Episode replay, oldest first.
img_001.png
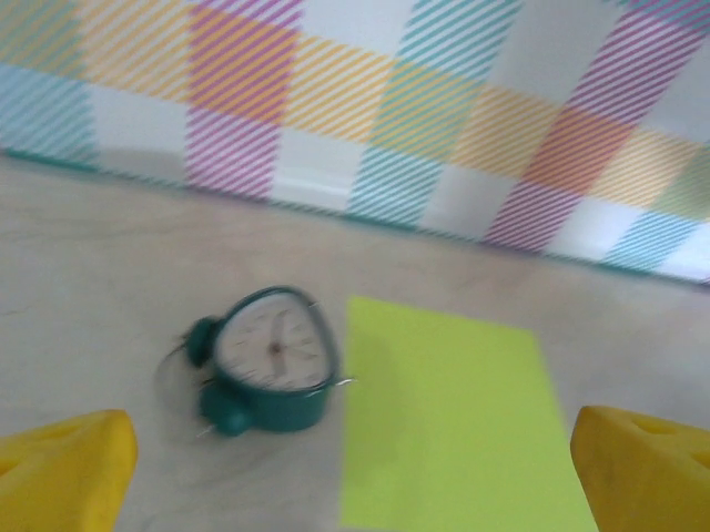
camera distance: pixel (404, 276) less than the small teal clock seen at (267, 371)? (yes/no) No.
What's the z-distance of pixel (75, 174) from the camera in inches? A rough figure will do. 17
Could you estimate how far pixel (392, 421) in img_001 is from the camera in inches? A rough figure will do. 13
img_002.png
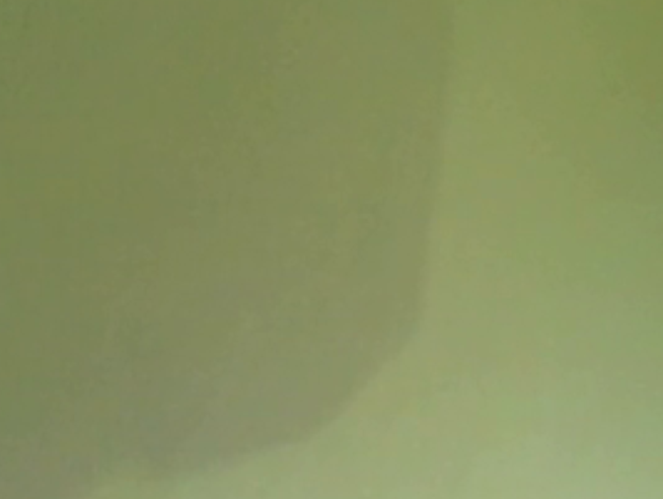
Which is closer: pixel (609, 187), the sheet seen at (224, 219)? sheet seen at (224, 219)
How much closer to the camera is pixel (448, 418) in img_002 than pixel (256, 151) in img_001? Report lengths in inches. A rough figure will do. 12
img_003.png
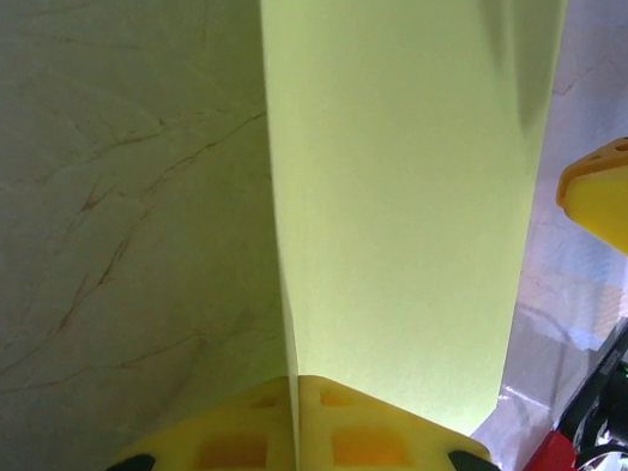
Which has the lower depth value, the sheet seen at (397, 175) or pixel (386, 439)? pixel (386, 439)
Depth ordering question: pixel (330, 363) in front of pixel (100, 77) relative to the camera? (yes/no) No.
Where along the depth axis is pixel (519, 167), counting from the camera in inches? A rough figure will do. 7
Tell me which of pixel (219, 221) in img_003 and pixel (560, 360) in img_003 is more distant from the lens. pixel (560, 360) in img_003
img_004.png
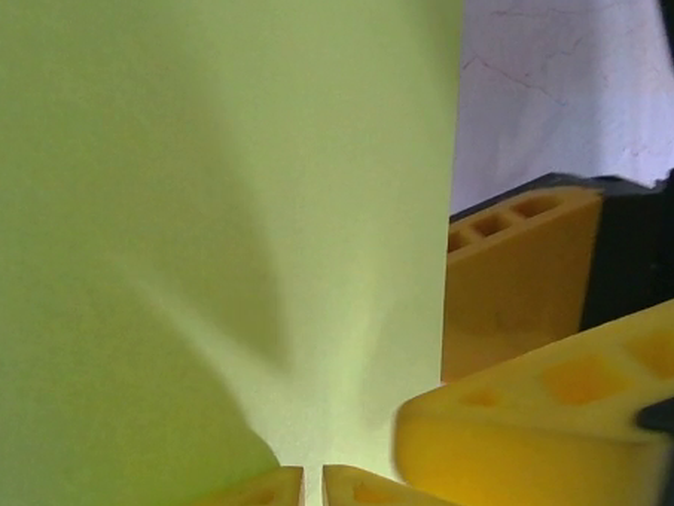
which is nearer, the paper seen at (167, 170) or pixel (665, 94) paper seen at (167, 170)
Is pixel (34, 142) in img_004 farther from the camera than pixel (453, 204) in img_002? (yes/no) No.
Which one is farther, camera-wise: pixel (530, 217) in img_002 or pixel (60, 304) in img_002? pixel (530, 217) in img_002
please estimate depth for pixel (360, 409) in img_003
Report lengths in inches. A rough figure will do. 3
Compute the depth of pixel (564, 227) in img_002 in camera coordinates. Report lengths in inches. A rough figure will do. 5
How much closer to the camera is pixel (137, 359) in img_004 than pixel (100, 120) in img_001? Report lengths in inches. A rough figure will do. 13
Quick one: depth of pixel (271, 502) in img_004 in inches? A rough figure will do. 3
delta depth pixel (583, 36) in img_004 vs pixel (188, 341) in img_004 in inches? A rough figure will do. 7
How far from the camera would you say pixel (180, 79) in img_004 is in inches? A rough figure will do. 4
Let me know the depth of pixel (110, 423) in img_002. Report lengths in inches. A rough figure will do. 4
